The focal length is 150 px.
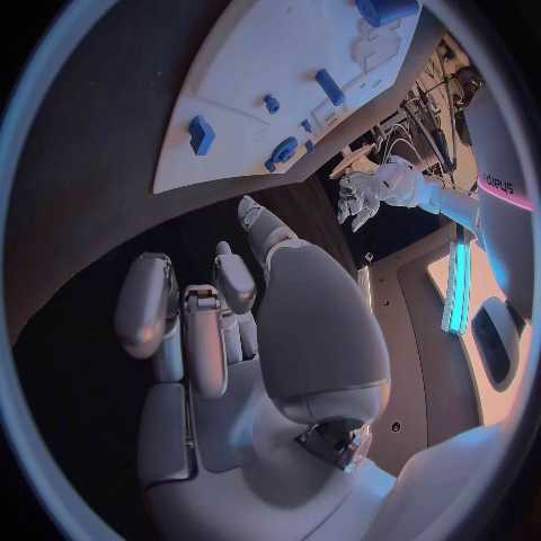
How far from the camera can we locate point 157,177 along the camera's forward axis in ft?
0.434

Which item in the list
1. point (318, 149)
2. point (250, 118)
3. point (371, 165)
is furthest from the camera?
point (371, 165)

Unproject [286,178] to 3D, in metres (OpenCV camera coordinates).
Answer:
(0.082, -0.295, 0.564)

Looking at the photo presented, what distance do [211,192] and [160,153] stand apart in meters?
0.166

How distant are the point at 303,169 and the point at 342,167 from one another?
125.1 centimetres

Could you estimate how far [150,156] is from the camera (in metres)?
0.106

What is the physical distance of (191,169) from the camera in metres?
0.165

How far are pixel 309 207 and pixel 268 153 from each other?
63.58 inches

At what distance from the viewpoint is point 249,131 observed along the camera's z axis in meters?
0.171

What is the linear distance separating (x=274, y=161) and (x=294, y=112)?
0.369ft

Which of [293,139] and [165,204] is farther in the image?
[293,139]

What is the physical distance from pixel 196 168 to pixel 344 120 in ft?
1.261

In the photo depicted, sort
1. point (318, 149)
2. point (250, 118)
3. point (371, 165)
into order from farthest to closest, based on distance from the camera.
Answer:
point (371, 165)
point (318, 149)
point (250, 118)

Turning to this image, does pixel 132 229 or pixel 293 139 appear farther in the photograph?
pixel 293 139

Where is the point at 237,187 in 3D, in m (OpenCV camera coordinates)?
(-0.070, -0.162, 0.345)

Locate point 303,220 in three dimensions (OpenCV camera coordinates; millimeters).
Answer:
(392, -423, 1532)

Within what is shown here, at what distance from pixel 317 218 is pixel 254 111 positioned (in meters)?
1.894

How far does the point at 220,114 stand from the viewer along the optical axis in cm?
11.7

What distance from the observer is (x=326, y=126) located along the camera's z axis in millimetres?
272

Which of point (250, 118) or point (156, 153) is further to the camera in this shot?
point (250, 118)

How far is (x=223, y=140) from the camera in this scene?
0.157 meters

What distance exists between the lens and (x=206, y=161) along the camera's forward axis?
0.568 feet

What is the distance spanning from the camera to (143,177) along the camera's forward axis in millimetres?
120
